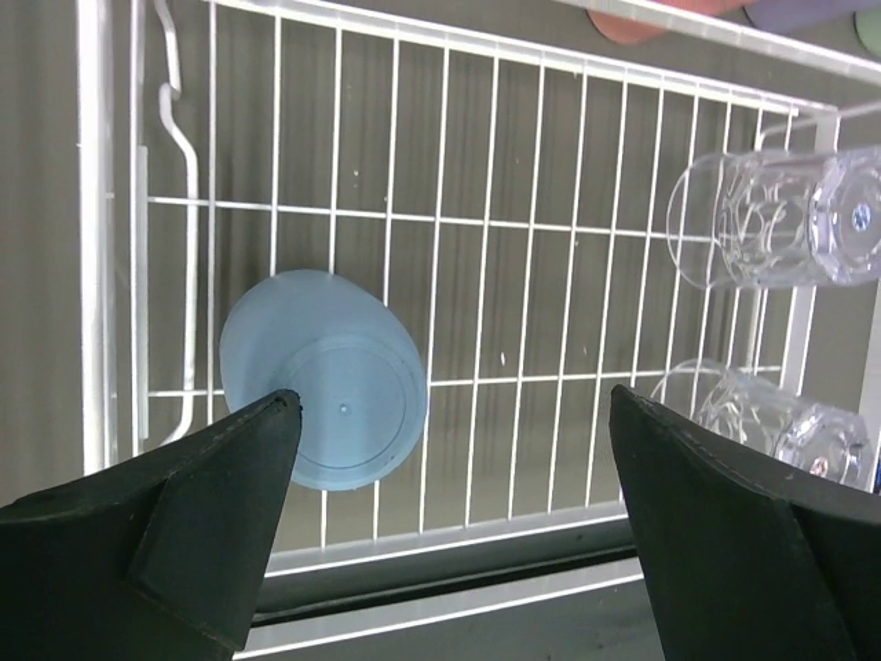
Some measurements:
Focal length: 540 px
Annotating this image, I draw a line starting at the blue cup near [307, 331] and ending at the gripper. Does it head right or left?
Right
Suppose the picture is rotated 180 degrees. Which side of the gripper would the blue cup near [307, 331] then be on, left or right?
Right
